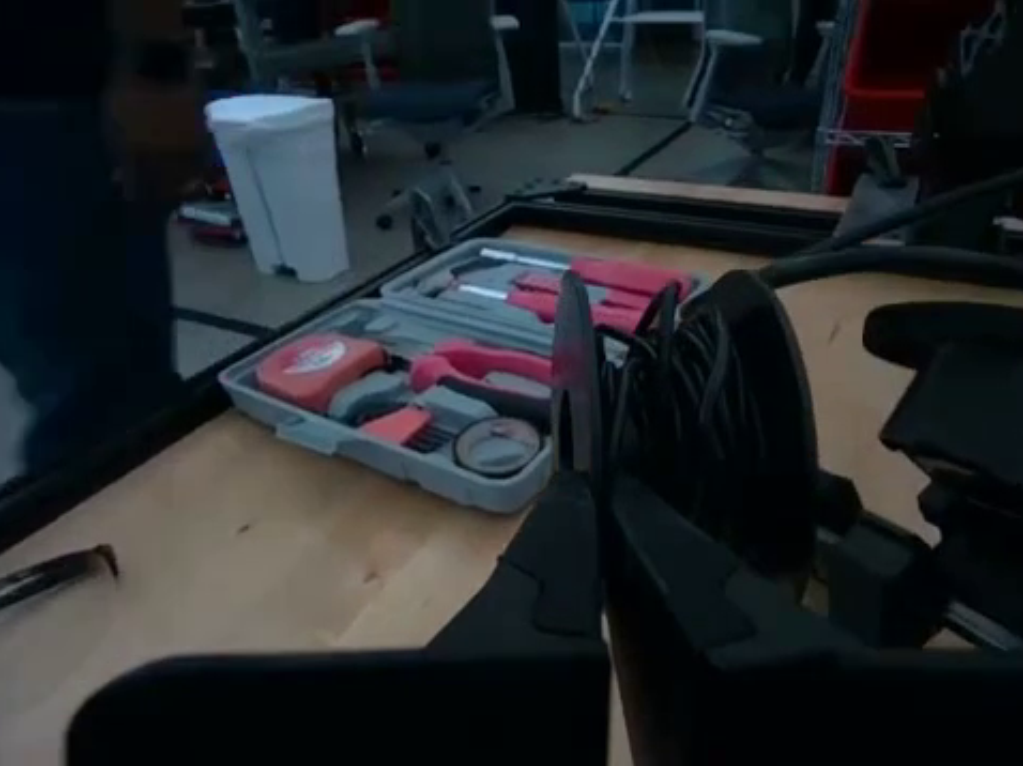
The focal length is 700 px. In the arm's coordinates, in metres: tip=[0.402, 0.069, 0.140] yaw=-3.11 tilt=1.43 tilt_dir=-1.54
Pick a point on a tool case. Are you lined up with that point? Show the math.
Tool case: pixel (424, 319)
Going straight down, the gripper lands at: (605, 507)
Gap right in the picture ≈ -0.086 m
Gap up in the picture ≈ 0.319 m
Picture right, in the arm's axes = (cos(yaw), sin(yaw)) = (cos(-3.11), sin(-3.11)) = (-1.000, -0.032)
Picture up, in the arm's axes = (-sin(yaw), cos(yaw)) = (0.032, -1.000)
Move = gap right · picture right + gap up · picture up = -0.086 · (-1.000, -0.032) + 0.319 · (0.032, -1.000) = (0.096, -0.316) m
New position = tip + move = (0.402, 0.069) + (0.096, -0.316) = (0.498, -0.247) m
Distance to move = √(0.096² + (-0.316)²) = 0.330 m
Lined up (within 0.02 m)? 0.330 ≥ 0.02, so no
